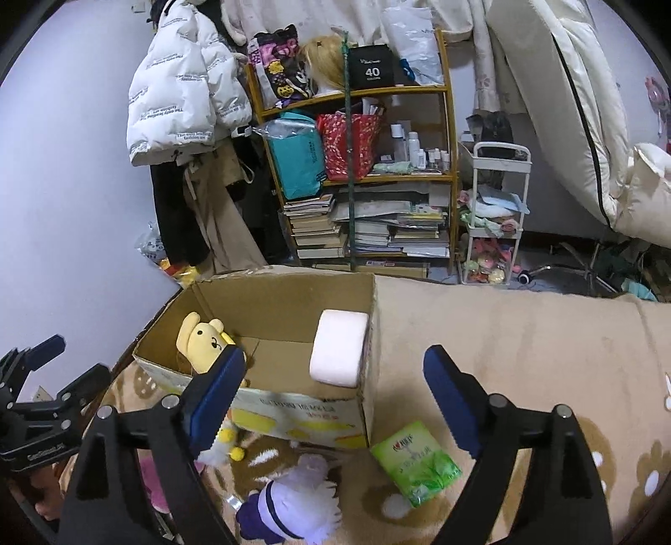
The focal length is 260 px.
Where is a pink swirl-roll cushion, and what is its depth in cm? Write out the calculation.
Pixel: (340, 354)
Edges: (332, 384), (344, 310)
Size in pixels = sqrt((344 - 332)**2 + (384 - 310)**2) = 75 px
Real size ~ 8.0 cm
Depth = focal length * real size / size in pixels = 260 * 8.0 / 75 = 27.7 cm
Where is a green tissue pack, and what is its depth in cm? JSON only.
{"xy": [415, 461], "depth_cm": 17.4}
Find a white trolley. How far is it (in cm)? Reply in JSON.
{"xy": [495, 218], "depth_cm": 70.3}
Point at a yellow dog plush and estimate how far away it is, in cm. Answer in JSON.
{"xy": [204, 342], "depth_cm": 27.3}
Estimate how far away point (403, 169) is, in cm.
84.2
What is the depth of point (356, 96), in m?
0.707
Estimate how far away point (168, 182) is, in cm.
78.4
